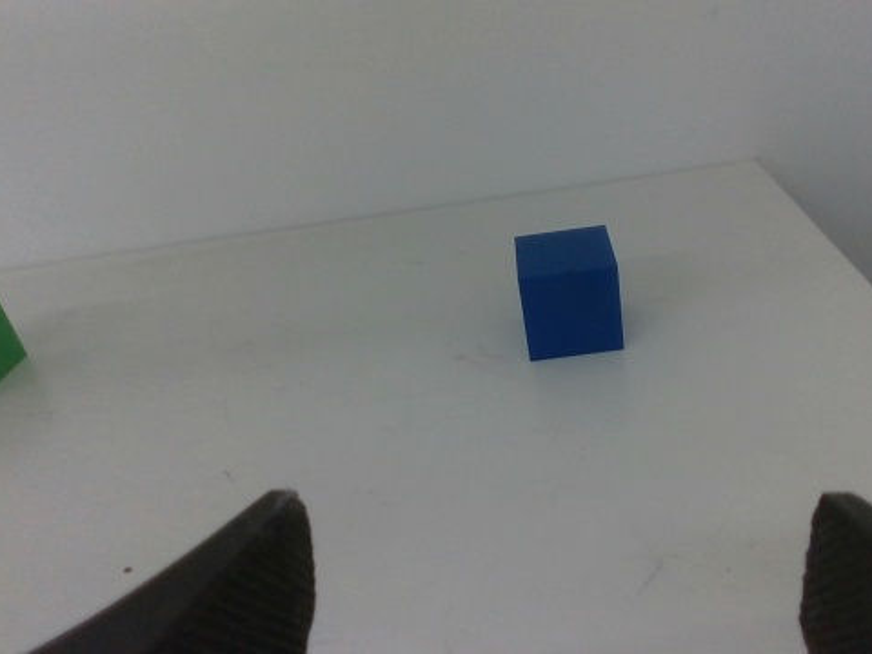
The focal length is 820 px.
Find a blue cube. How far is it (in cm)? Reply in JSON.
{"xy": [569, 293], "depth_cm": 41.3}
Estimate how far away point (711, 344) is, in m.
0.431
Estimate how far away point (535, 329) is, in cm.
42.6
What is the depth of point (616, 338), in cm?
43.2
